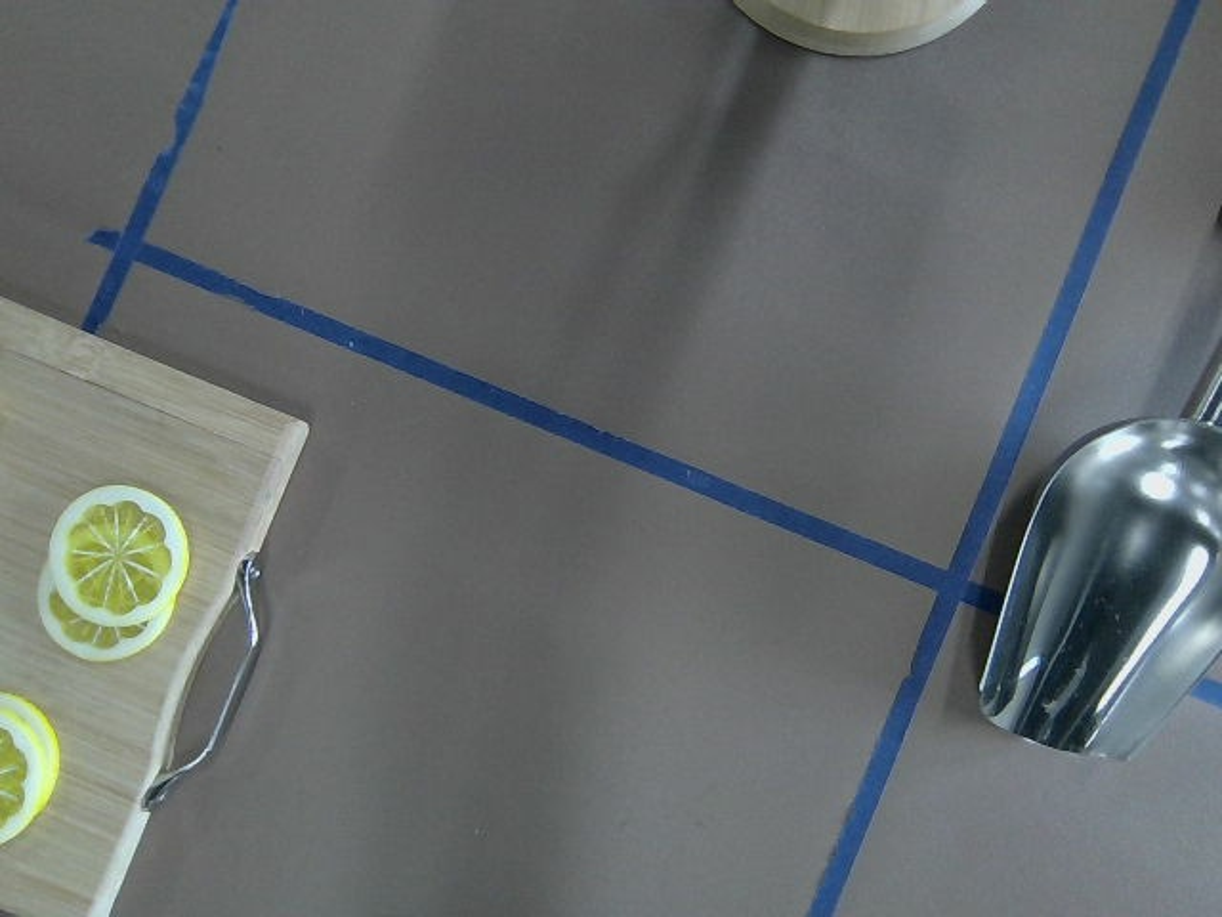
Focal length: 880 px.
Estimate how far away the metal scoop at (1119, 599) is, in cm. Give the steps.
True span ≈ 14.1 cm
Edge pixels: (1076, 752), (1171, 421)
Span in pixels = sqrt((1171 - 1076)^2 + (752 - 421)^2) = 344 px
Depth = focal length * true span / span in pixels = 880 * 14.1 / 344 = 36.1 cm
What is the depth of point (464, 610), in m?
0.390
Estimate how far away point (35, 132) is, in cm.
39.9
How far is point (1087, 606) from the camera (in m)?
0.360
